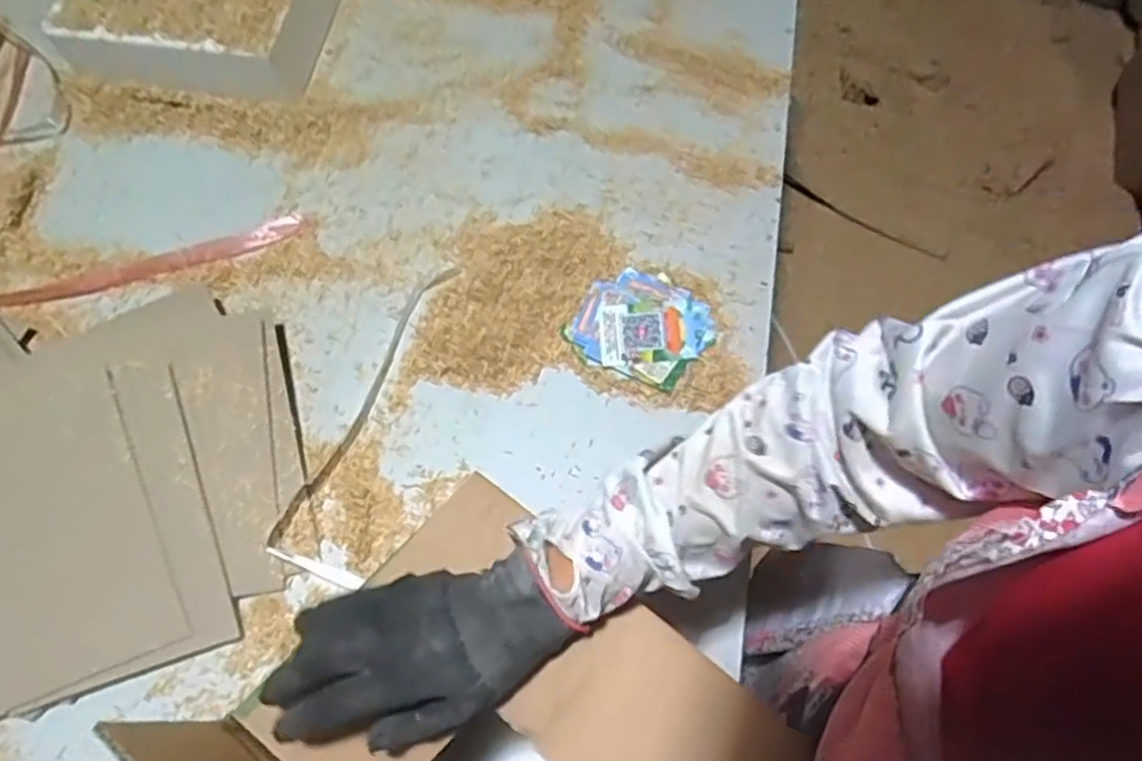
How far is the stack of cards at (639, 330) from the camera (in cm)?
67.2
